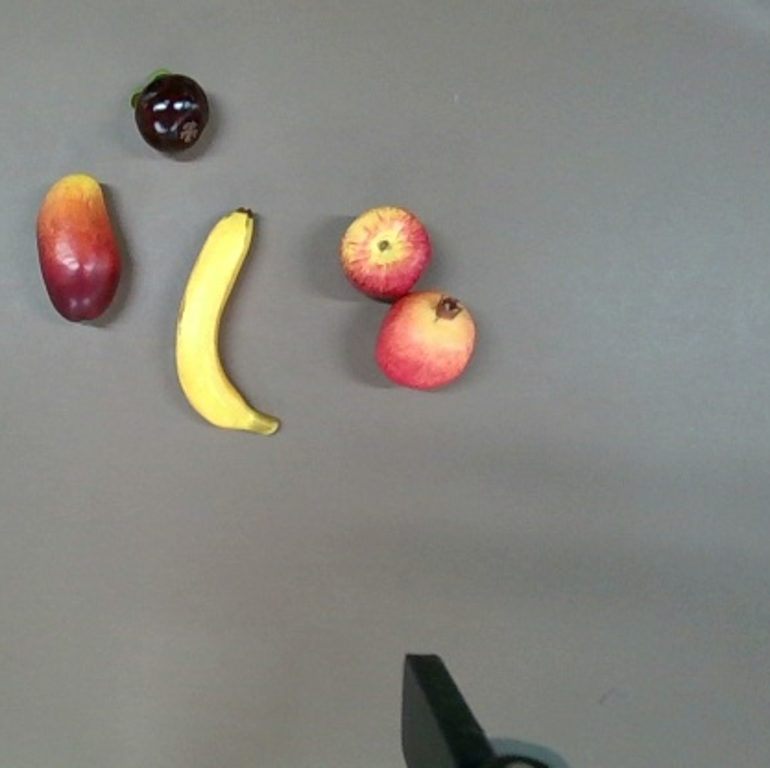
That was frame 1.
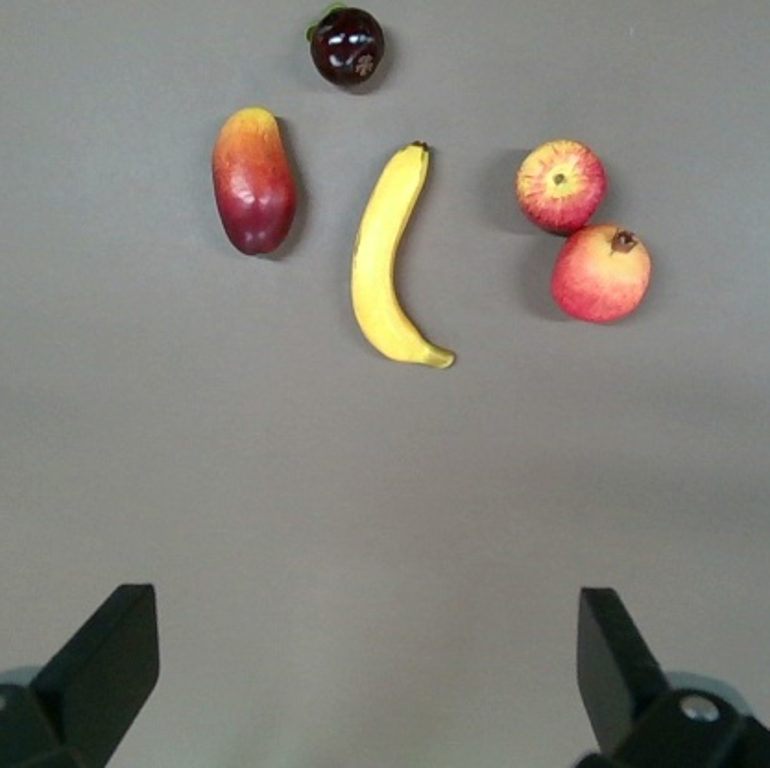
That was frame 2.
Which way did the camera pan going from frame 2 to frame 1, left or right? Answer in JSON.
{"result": "right"}
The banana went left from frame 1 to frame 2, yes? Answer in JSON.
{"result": "no"}
